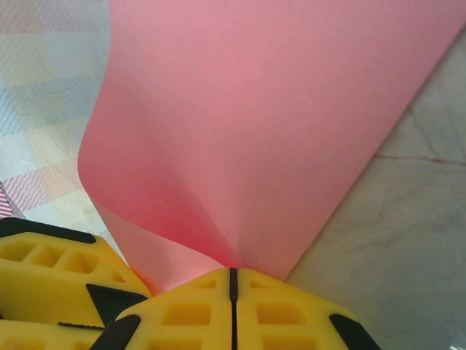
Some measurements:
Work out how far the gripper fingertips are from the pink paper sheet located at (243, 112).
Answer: The gap is 55 mm.
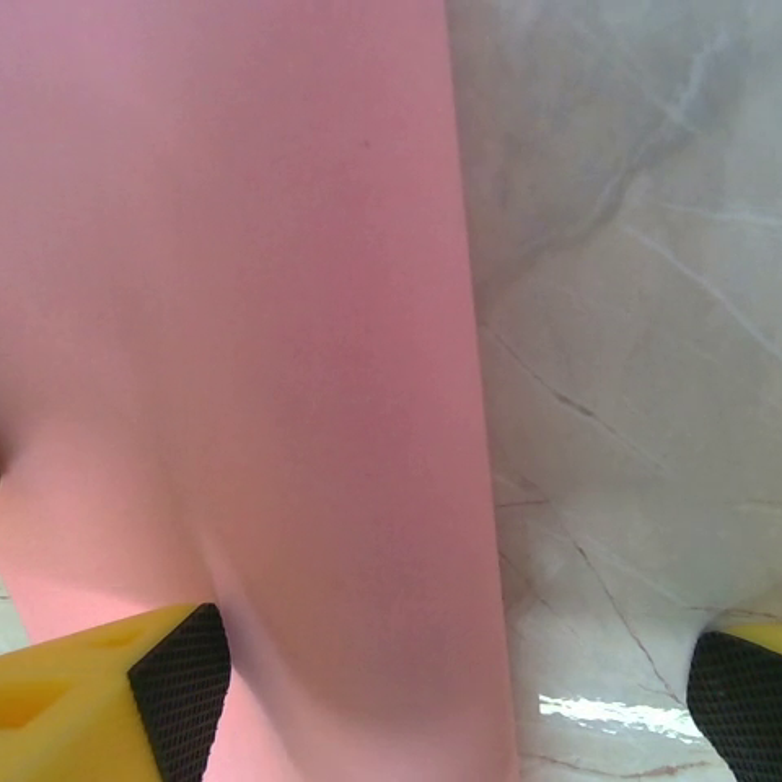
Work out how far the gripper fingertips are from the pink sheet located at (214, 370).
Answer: The gap is 52 mm.
